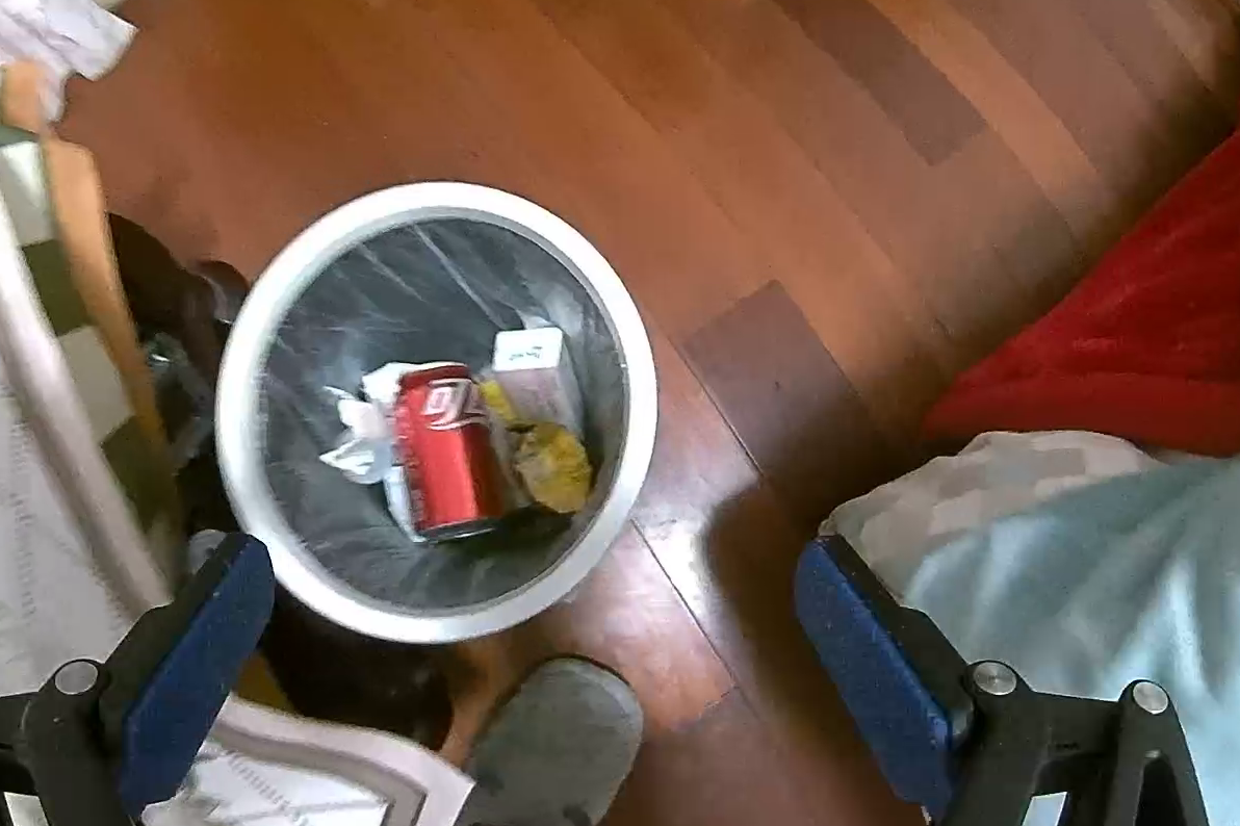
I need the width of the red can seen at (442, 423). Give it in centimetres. Looks like 6.1 cm.
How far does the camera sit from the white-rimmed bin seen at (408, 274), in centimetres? Depth: 40.8 cm.
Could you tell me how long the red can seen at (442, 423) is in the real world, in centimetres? About 11.1 cm.
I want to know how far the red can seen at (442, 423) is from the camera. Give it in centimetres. Close to 40.2 cm.
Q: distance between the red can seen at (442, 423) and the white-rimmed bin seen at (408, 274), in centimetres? Close to 9.9 cm.
